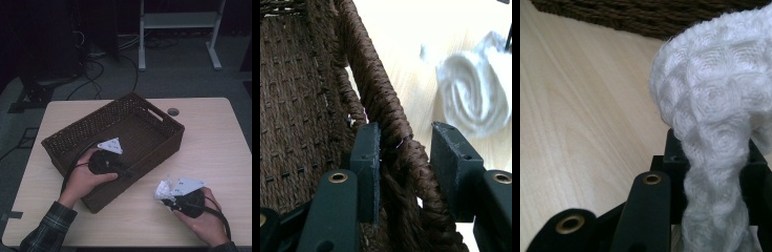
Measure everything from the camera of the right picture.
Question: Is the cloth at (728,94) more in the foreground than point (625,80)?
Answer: yes

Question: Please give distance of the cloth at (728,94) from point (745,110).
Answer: about 7 millimeters

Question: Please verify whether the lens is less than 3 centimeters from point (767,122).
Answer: no

